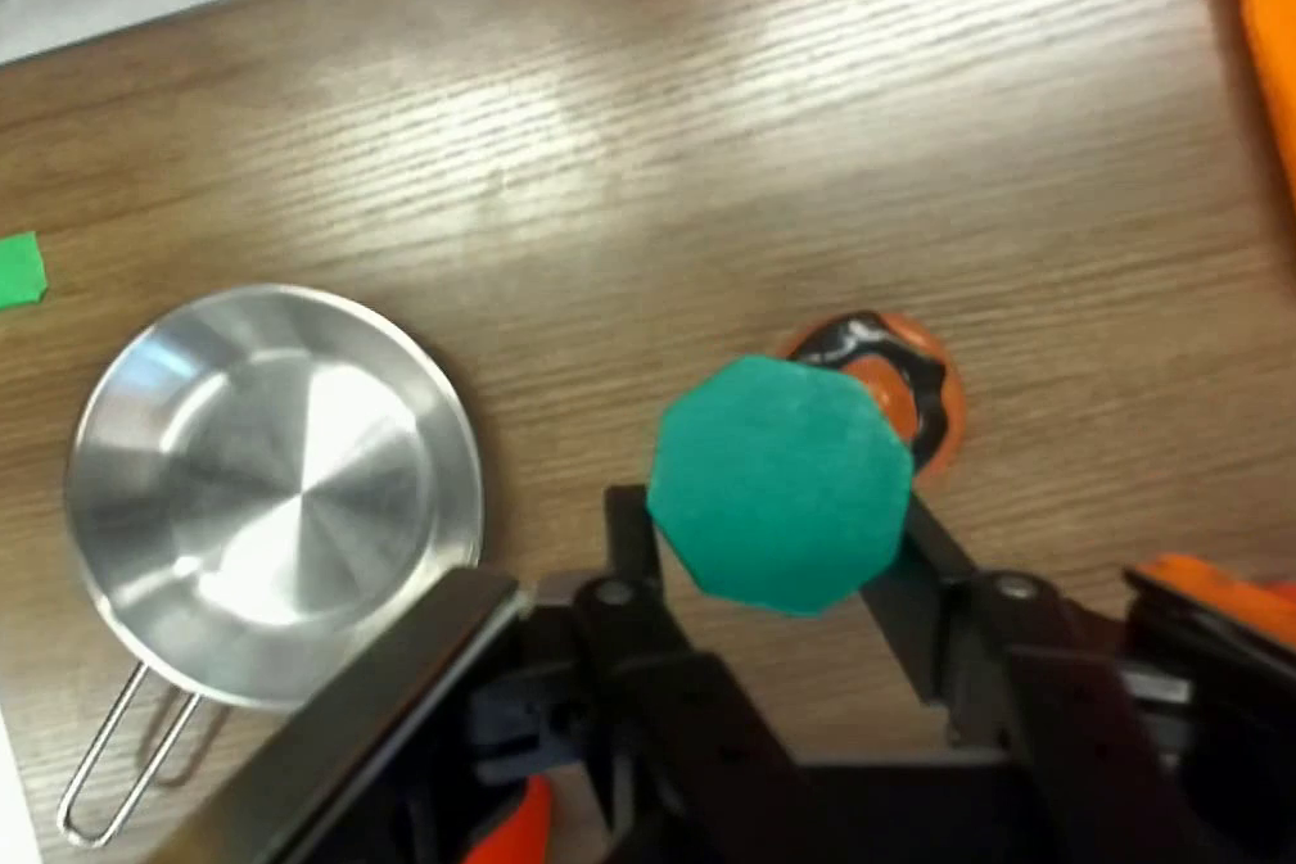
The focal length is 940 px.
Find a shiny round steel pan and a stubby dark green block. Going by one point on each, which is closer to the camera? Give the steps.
Shiny round steel pan: at (279, 498), depth ≈ 32.3 cm
Stubby dark green block: at (781, 473), depth ≈ 14.6 cm
Depths: 14.6 < 32.3
Answer: stubby dark green block
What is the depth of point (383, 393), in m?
0.314
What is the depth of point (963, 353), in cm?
30.2
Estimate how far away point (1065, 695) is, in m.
0.096
